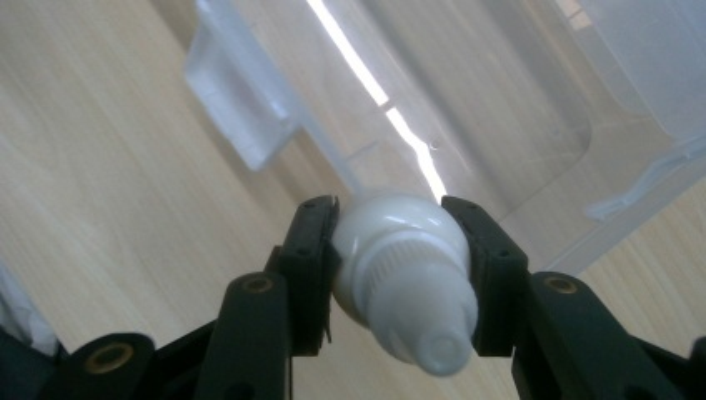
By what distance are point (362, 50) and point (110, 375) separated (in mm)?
244

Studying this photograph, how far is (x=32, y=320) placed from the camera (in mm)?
306

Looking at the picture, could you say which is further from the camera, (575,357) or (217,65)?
(217,65)

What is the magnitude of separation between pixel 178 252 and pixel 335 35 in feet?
0.60

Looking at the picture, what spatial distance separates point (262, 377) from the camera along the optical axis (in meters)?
0.05

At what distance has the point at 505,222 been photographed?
10.28 inches

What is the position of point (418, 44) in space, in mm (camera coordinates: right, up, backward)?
(47, 111, -257)

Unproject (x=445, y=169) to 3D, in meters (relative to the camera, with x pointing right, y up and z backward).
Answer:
(0.066, 0.022, -0.258)

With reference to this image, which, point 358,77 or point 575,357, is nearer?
point 575,357

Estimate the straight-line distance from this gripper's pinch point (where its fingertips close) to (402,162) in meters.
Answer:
0.15

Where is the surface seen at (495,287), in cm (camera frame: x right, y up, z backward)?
(2.9, -1.8, -7.4)

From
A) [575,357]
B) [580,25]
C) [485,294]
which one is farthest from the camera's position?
[580,25]

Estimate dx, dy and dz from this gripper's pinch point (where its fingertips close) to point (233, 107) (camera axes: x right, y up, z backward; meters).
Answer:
(-0.073, 0.056, -0.082)

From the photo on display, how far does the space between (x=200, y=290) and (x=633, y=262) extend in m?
0.31

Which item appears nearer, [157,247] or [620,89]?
[157,247]

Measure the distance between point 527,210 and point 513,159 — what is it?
39 millimetres

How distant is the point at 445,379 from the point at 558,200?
153 mm

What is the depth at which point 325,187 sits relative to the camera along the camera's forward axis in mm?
252

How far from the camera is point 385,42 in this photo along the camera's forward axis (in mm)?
255

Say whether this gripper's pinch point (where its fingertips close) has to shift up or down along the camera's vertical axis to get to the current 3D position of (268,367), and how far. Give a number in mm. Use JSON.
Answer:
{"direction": "down", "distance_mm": 17}

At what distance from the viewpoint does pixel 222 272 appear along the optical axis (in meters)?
0.25

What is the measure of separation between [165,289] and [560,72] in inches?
12.58

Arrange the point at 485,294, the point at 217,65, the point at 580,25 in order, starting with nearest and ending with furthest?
1. the point at 485,294
2. the point at 217,65
3. the point at 580,25

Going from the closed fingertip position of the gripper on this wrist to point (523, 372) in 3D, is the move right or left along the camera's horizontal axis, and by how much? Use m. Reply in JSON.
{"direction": "right", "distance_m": 0.024}

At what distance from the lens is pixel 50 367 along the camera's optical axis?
301 millimetres

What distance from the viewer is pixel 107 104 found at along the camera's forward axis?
0.24m

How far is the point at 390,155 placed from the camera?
25.5 centimetres
